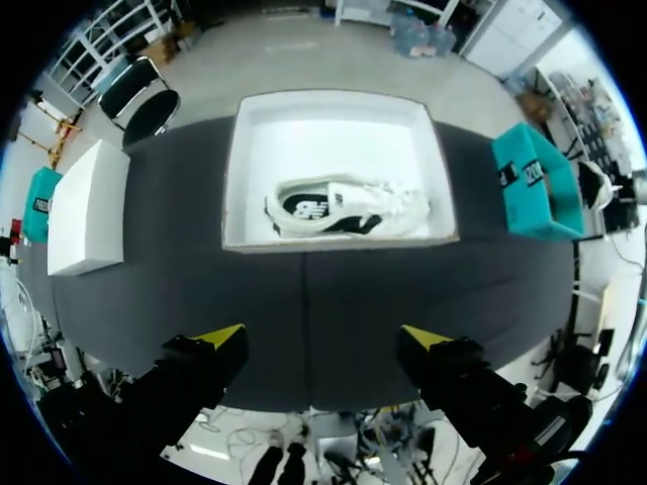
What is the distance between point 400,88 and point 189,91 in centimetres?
172.2

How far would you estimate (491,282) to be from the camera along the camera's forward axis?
0.416 metres

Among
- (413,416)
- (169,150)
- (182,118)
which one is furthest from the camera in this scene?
(182,118)

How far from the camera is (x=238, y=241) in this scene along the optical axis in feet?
1.124

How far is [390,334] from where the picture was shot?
0.390 meters

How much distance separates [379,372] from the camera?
1.255 ft

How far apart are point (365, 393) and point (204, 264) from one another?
1.412 ft

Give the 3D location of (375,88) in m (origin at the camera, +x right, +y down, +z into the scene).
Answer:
(0.387, -1.240, 1.276)

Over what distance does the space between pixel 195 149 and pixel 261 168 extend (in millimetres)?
189

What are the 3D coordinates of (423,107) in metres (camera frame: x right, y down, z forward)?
(0.203, -0.294, 0.339)

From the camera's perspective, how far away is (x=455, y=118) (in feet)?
4.150

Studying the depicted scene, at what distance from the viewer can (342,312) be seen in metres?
0.388

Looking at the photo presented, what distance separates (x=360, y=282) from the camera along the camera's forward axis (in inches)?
15.54

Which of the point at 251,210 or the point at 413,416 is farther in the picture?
the point at 413,416

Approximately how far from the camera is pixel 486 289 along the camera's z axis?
16.27 inches

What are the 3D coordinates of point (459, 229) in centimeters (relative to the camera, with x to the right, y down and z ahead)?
(30.7, -4.3, 41.9)

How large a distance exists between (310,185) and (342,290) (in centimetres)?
19.7

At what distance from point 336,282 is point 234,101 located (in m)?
1.460

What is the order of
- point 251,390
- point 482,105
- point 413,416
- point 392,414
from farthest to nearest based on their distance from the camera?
point 482,105
point 392,414
point 413,416
point 251,390

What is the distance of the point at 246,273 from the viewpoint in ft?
1.254

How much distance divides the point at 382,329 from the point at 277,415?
121.7 centimetres

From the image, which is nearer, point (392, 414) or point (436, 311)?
point (436, 311)

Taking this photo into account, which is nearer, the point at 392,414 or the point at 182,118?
the point at 392,414
